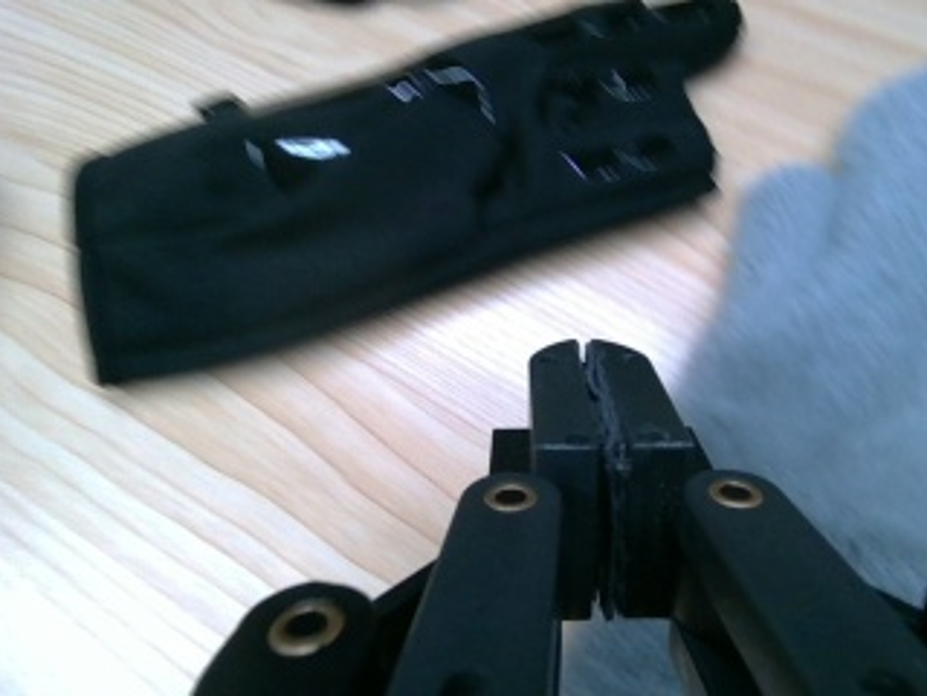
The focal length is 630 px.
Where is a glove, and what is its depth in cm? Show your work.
Location: (285, 218)
Edge pixels: (81, 273), (690, 106)
Apparent span = √((690 − 81)² + (273 − 106)²) = 631 px
Real span ≈ 17.8 cm
Depth = focal length × real span / apparent span = 630 × 17.8 / 631 = 17.8 cm
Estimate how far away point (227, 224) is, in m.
0.174
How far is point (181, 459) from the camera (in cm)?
16.1
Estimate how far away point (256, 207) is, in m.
0.177
